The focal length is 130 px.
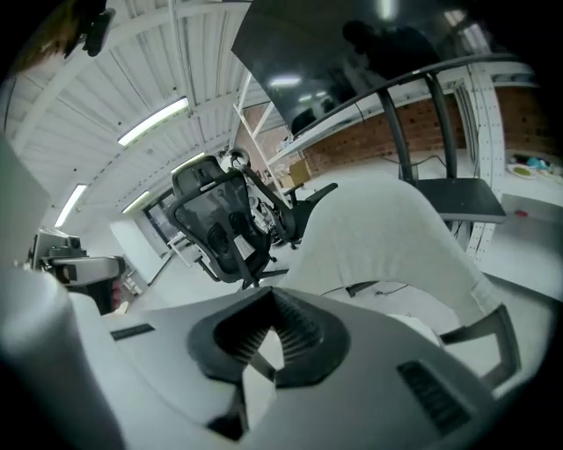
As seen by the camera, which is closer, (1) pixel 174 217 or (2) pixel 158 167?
(1) pixel 174 217

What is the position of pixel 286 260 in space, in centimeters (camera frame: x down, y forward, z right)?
(40.0, 144.3, 12.9)

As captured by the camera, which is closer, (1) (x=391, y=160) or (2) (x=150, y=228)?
(1) (x=391, y=160)

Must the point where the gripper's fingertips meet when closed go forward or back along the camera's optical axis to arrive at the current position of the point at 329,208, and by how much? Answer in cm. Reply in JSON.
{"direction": "forward", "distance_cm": 19.7}

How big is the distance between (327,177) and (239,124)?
3.355 metres

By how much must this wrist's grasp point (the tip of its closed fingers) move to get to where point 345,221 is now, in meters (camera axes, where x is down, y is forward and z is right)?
(-0.061, 0.174, 0.167)

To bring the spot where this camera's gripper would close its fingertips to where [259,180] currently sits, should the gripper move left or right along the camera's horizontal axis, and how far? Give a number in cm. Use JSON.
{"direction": "left", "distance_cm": 8.3}

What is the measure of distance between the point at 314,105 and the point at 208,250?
965mm

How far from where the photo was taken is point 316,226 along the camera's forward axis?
321 millimetres

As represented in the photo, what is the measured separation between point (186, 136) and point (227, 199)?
11.033 ft

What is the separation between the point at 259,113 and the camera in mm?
2143

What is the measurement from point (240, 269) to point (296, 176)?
3.598 ft

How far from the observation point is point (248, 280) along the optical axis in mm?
869

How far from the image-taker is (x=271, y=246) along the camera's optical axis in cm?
184.0

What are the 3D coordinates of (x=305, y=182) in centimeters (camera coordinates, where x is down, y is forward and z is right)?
(-47.3, 143.0, 34.7)

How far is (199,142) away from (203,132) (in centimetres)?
53.5

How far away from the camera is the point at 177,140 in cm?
251.4

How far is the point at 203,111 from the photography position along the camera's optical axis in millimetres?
2008

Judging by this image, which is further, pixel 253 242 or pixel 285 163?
pixel 285 163

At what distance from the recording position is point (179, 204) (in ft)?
1.976

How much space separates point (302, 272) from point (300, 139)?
104.6 cm

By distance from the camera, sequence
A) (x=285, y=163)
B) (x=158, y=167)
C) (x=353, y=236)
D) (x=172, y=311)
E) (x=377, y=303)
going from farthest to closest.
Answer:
(x=158, y=167), (x=285, y=163), (x=377, y=303), (x=353, y=236), (x=172, y=311)

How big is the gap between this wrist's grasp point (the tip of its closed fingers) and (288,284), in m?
0.260

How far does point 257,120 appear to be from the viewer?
7.629 ft

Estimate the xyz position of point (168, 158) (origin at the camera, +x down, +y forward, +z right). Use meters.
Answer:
(-1.890, 2.978, -3.033)

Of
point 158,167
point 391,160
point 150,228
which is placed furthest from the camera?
point 150,228

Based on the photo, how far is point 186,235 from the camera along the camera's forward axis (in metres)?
0.680
